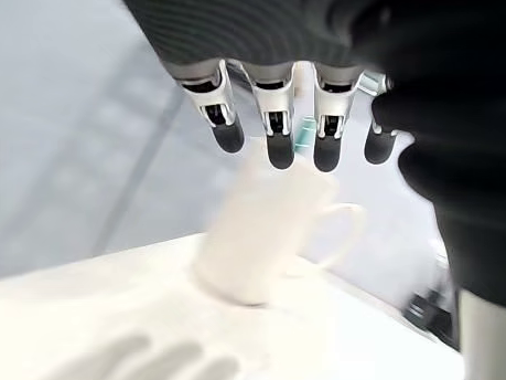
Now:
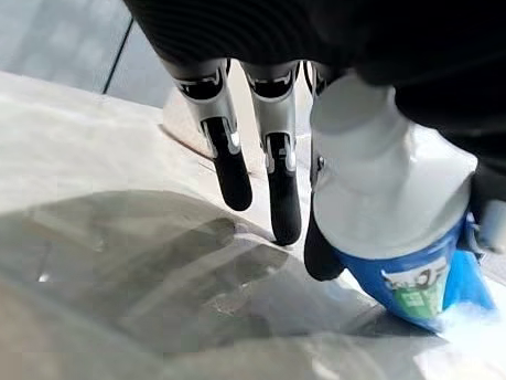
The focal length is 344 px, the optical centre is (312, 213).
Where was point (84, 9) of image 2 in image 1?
[112, 127]
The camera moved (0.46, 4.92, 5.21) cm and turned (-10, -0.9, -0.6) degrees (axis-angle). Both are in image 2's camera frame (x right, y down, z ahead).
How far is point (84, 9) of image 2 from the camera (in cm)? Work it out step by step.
Same point in image 1: (112, 127)
Lens distortion: small
Corrected for the turn = (112, 127) rotated by (10, 0.9, 0.6) degrees = (108, 58)
Parallax in y = 58 − 9 = 49 px
Pixels from centre = 58 − 213 = -155 px
Depth = (focal length × move down − pixels from centre × move ahead) ÷ parallax = (344 × 4.92 − (-155) × 5.21) ÷ 49 = (1692.48 − (-807.55)) ÷ 49 = 2500.03 ÷ 49 = 51.0 cm
